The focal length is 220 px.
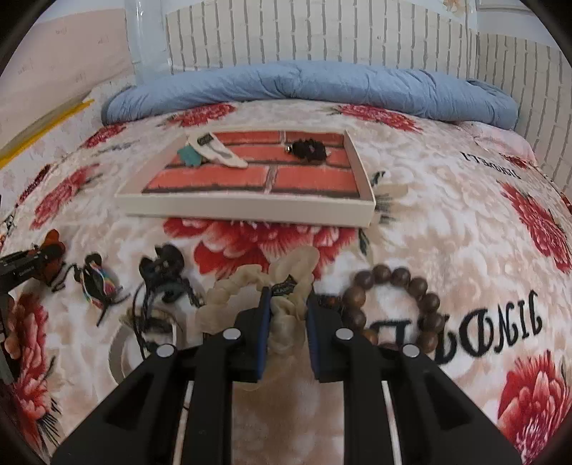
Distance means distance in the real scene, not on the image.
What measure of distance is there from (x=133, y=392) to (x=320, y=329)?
74 millimetres

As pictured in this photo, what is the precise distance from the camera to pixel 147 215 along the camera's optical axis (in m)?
0.255

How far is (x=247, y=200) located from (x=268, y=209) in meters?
0.024

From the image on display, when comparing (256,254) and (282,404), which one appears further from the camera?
(256,254)

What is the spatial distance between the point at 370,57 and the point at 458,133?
65.3 cm

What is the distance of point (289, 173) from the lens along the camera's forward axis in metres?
0.310

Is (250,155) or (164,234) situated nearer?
(164,234)

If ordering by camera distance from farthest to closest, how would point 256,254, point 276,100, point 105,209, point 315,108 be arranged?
1. point 276,100
2. point 315,108
3. point 105,209
4. point 256,254

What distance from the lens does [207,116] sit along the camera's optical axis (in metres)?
0.589

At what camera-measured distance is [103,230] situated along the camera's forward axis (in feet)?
0.771

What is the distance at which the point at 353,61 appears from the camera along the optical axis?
2.800 ft

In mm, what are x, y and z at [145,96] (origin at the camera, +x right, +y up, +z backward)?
(-634, 621, -687)

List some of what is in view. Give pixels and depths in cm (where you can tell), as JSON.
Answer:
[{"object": "brown bead bracelet", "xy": [397, 304]}, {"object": "rolled blue quilt", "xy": [307, 86], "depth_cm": 64.5}, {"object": "black clip", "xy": [163, 267], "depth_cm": 15.4}, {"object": "metal ring", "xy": [150, 340]}, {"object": "cream scrunchie", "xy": [282, 283], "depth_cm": 11.7}, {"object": "black hair tie", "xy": [309, 148]}]

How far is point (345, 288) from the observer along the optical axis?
0.185m

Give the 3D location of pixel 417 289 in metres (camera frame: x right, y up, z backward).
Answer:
(0.115, -0.049, -0.167)

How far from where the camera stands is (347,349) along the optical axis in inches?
2.71

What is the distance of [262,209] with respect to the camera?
22.8cm

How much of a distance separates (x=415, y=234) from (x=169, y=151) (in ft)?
1.391
